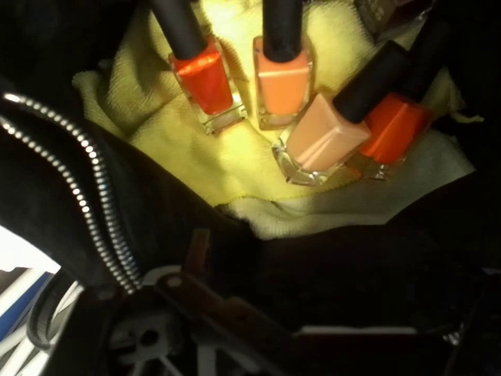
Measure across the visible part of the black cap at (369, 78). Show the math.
True size ≈ 1.7 cm
Edges: (360, 70), (386, 94)
Size in the image = √((386 - 360)² + (94 - 70)²) = 35 px
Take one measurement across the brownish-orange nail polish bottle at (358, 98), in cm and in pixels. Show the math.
True size ≈ 8.5 cm
Edges: (285, 176), (405, 51)
Size in the image = √((405 - 285)² + (176 - 51)²) = 173 px
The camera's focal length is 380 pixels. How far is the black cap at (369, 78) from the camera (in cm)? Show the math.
Depth = focal length · true size / size in the image = 380 · 1.7 / 35 = 18.5 cm
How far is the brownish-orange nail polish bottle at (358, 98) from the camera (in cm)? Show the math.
Depth = focal length · true size / size in the image = 380 · 8.5 / 173 = 18.7 cm
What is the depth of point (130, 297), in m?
0.113
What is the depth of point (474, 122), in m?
0.205
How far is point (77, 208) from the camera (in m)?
0.129
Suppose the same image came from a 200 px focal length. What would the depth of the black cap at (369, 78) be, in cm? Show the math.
Depth = focal length · true size / size in the image = 200 · 1.7 / 35 = 9.7 cm
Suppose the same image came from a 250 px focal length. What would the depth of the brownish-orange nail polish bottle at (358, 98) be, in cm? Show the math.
Depth = focal length · true size / size in the image = 250 · 8.5 / 173 = 12.3 cm
